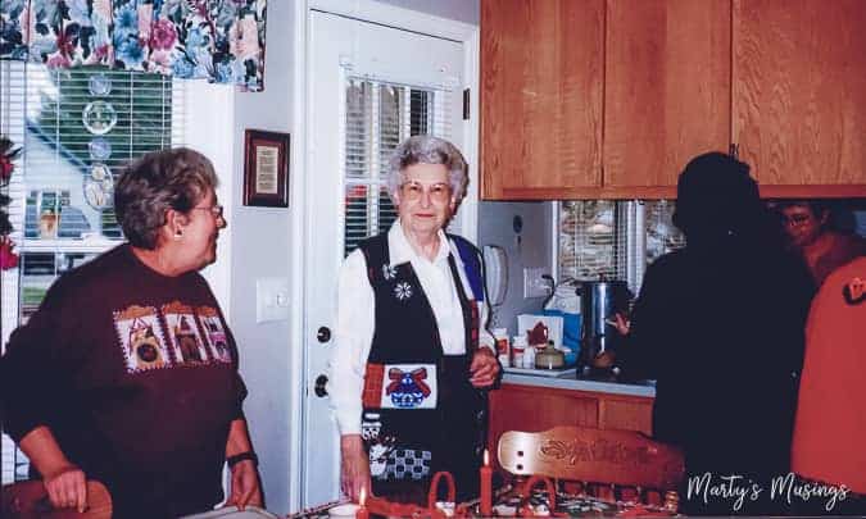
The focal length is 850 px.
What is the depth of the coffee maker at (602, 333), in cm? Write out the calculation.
Endpoints: (605, 279), (605, 376)
Physical size ≈ 37.1 cm
Size in pixels = 376 - 279 = 97 px
Distance from the camera = focal length * physical size / size in pixels = 850 * 37.1 / 97 = 325.1 cm
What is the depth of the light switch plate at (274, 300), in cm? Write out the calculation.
Endpoints: (272, 277), (272, 321)
Physical size ≈ 13.8 cm
Size in pixels = 321 - 277 = 44 px
Distance from the camera = focal length * physical size / size in pixels = 850 * 13.8 / 44 = 266.6 cm
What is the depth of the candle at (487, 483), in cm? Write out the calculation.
Endpoints: (486, 448), (486, 517)
Physical size ≈ 11.9 cm
Size in pixels = 517 - 448 = 69 px
Distance from the camera = focal length * physical size / size in pixels = 850 * 11.9 / 69 = 146.6 cm
